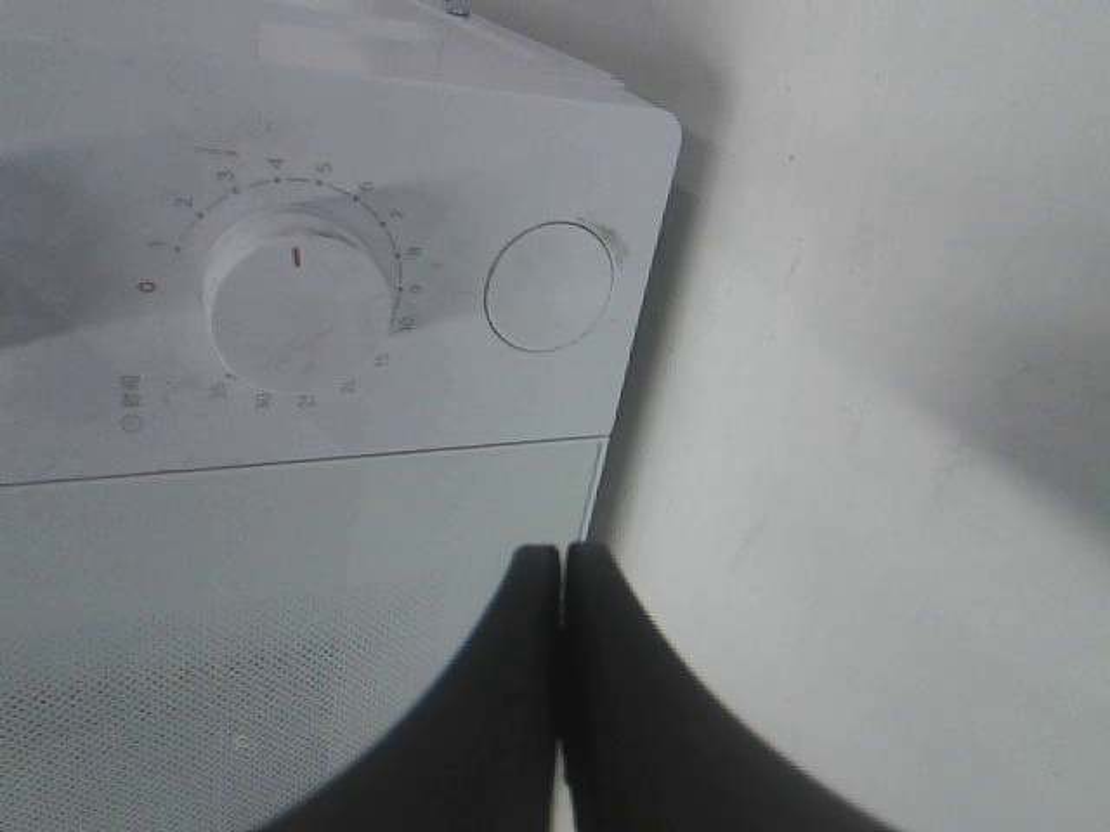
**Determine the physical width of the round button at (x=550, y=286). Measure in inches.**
Around 1.4 inches across.

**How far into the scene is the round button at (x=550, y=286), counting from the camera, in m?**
Depth: 0.219 meters.

